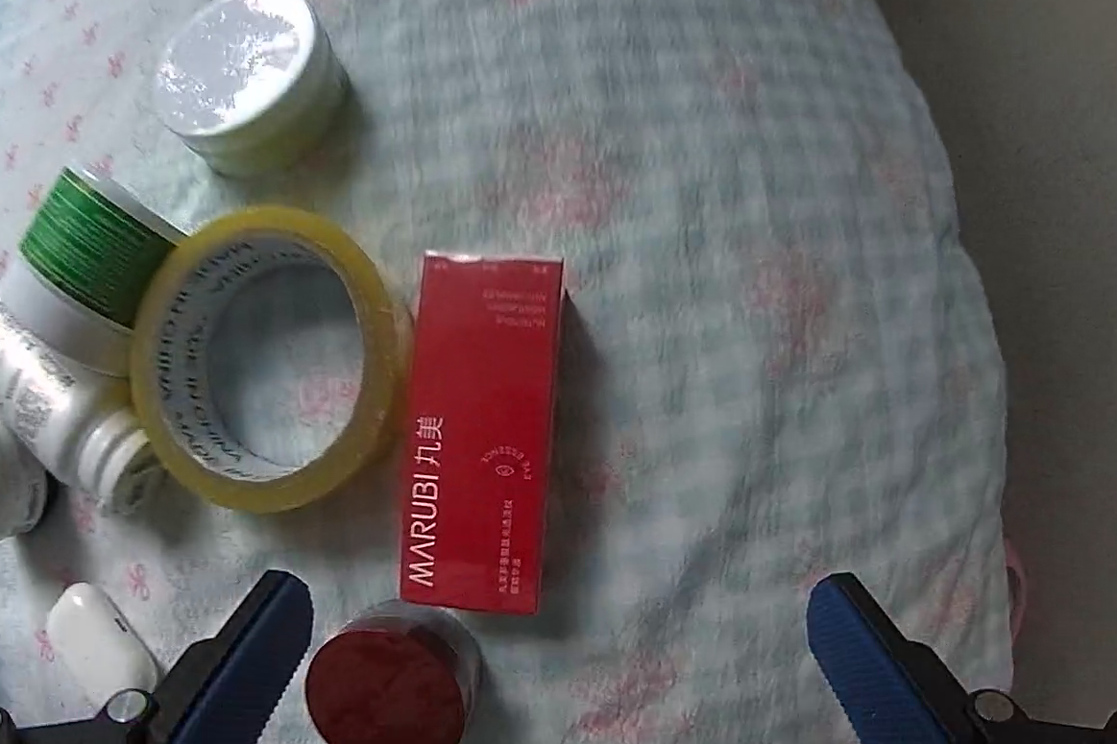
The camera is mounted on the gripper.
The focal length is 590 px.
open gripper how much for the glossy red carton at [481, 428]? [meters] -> around 0.045 meters
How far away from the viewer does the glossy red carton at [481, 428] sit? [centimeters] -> around 17.6 centimeters
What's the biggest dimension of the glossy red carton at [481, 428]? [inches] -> around 4.3 inches
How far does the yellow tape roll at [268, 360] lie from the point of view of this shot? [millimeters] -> around 211 millimeters
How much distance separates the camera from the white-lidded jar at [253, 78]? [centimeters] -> around 17.2 centimeters
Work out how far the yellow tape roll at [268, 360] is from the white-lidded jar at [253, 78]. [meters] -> around 0.111 meters
